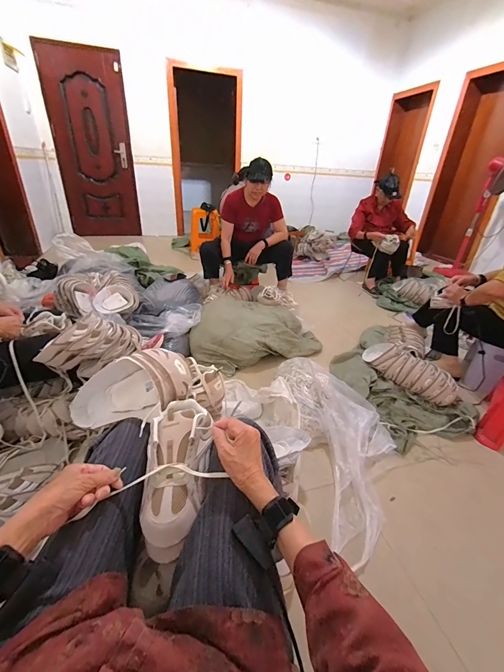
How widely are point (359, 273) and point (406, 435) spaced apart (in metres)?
1.901

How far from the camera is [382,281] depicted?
8.041 feet

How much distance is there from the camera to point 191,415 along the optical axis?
0.550 m

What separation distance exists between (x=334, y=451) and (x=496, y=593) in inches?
20.08

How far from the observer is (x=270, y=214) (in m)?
1.926

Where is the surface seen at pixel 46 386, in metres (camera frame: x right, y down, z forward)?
(-0.734, 0.180, 1.064)

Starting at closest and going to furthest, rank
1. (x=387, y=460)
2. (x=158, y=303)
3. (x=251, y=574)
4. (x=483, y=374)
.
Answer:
(x=251, y=574) < (x=387, y=460) < (x=483, y=374) < (x=158, y=303)

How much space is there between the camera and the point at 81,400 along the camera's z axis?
0.672m

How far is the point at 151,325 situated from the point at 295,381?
0.836m

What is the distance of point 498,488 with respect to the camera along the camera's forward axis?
977 mm

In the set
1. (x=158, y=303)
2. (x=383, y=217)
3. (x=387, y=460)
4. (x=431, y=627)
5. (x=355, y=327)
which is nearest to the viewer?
(x=431, y=627)

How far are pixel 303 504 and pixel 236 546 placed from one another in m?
0.581

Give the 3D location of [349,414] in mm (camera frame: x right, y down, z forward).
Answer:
(382, 309, 1168)

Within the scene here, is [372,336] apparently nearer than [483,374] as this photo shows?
No

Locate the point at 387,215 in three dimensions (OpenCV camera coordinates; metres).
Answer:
(1.118, -0.999, 2.456)

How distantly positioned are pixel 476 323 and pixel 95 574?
1.685 meters

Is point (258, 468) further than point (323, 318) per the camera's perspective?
No

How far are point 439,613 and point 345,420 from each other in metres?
0.552

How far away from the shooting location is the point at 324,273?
276.1 cm

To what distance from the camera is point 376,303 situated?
2.289 meters

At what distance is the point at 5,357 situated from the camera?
976 millimetres

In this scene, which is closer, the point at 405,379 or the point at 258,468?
the point at 258,468

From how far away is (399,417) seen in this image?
121.1 centimetres
